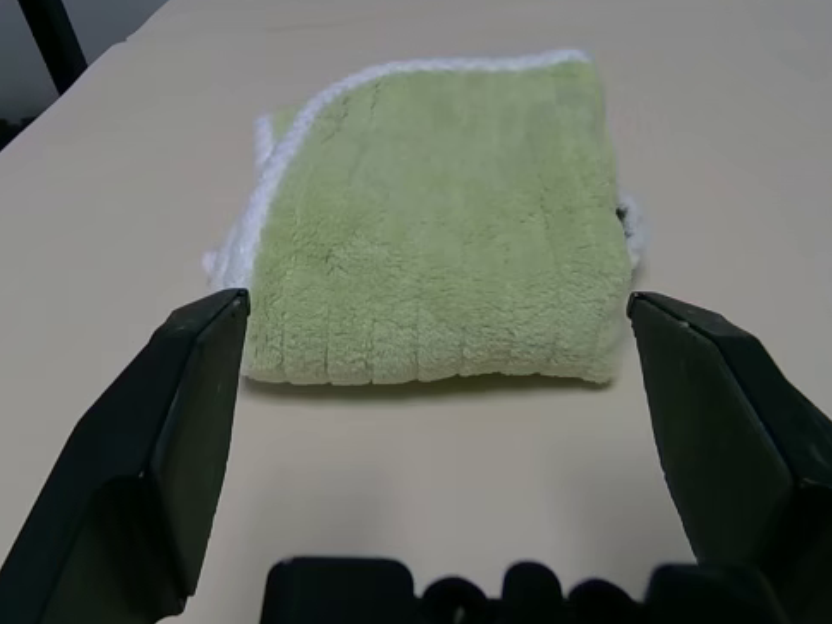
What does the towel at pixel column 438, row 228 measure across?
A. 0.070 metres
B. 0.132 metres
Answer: B.
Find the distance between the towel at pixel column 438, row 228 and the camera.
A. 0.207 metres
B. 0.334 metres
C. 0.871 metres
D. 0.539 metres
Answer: A.
